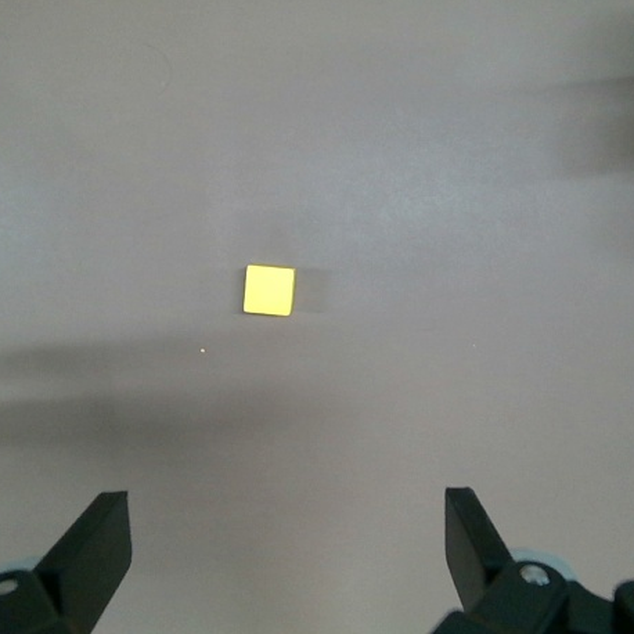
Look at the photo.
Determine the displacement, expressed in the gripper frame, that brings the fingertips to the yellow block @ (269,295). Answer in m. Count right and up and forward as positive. [-0.040, +0.024, +0.388]
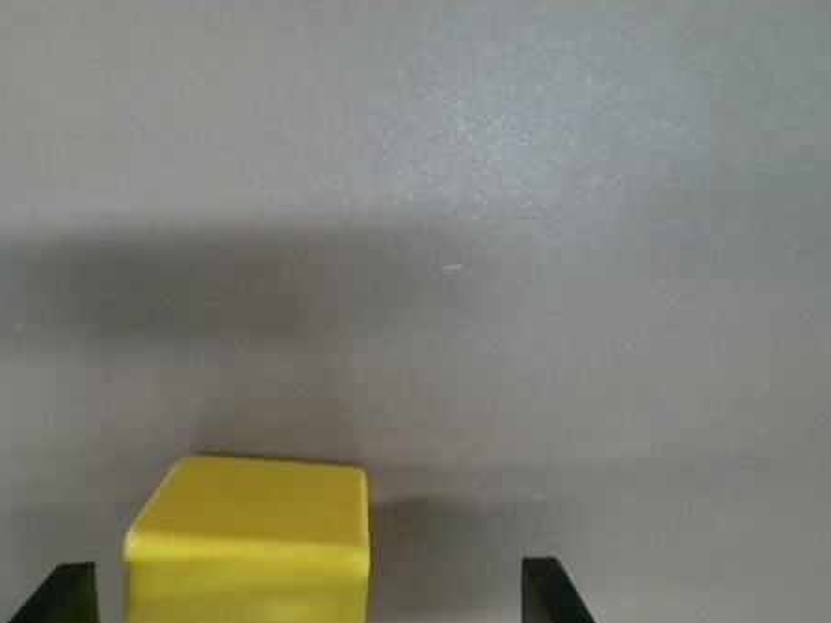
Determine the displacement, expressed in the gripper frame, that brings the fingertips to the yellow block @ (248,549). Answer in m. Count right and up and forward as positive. [-0.010, +0.018, -0.027]
